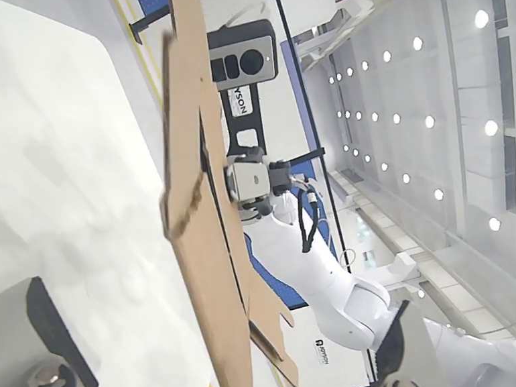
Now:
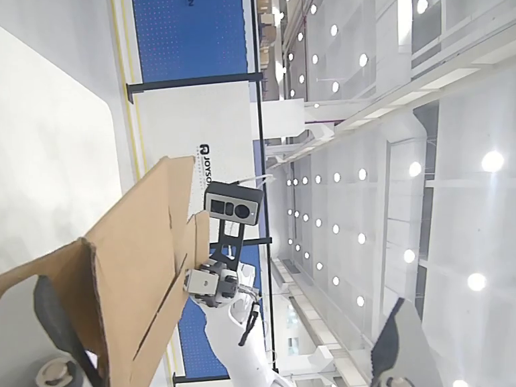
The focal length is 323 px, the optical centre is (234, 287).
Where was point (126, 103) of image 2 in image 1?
[134, 45]
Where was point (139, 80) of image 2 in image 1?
[140, 15]
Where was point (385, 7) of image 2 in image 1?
out of view
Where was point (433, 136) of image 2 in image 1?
out of view
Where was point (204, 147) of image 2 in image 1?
hidden
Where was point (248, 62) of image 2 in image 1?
out of view
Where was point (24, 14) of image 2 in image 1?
out of view
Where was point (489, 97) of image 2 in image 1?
out of view
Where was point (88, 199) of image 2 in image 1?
[111, 152]
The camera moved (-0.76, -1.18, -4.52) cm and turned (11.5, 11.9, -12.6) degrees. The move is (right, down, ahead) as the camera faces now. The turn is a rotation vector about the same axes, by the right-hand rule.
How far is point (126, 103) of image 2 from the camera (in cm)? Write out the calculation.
Match in image 1: (134, 45)
Lens distortion: too large to triangulate
Estimated depth ≈ 268.0 cm
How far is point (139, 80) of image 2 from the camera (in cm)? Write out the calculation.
Match in image 1: (140, 15)
Lens distortion: too large to triangulate
Estimated depth ≈ 271.1 cm
